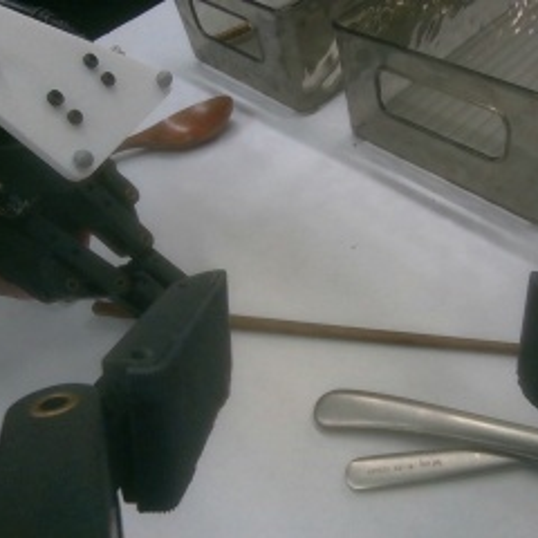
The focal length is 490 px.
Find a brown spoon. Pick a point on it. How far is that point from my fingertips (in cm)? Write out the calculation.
Where the fingertips would meet: at (369, 297), depth ≈ 11.2 cm
Brown spoon: at (193, 126), depth ≈ 34.0 cm
Ahead = object depth − fingertip depth = 34.0 − 11.2 = 22.8 cm
Right of the fingertips ≈ -10.5 cm
Down from the fingertips ≈ -10.6 cm
Straight-line distance = √(ahead² + right² + down²) = √(22.8² + (-10.5)² + (-10.6)²) = 27.2 cm
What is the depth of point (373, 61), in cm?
26.2
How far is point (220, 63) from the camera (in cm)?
39.3
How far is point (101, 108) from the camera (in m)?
0.165
